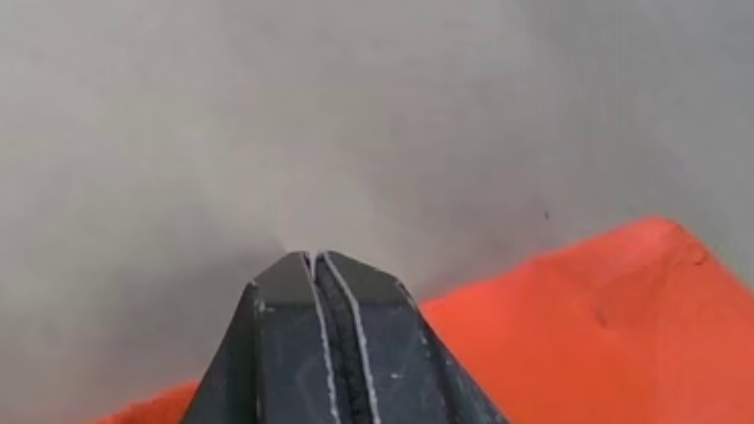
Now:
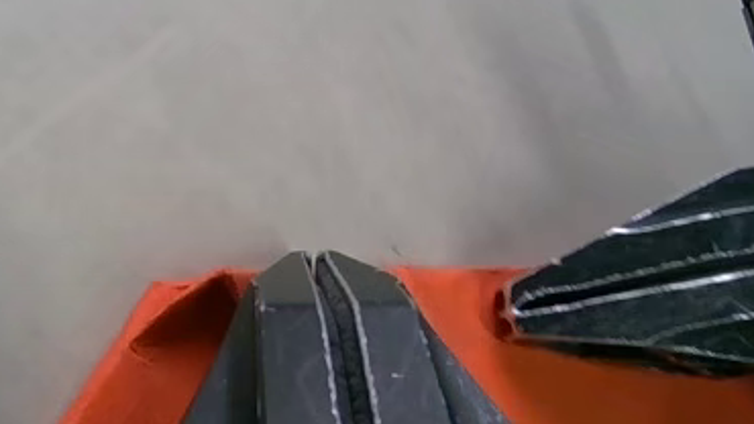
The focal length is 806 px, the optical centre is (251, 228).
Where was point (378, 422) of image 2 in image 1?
on the gripper
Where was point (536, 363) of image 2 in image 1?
out of view
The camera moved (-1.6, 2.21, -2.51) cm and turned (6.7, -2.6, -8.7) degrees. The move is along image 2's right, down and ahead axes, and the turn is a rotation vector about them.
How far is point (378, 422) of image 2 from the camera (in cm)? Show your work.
Match in image 1: it moves with the camera, so can't triangulate
Depth by eye ≈ 6.6 cm
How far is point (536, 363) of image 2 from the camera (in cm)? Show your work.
Match in image 1: out of view, so can't triangulate
Depth by eye ≈ 12.2 cm
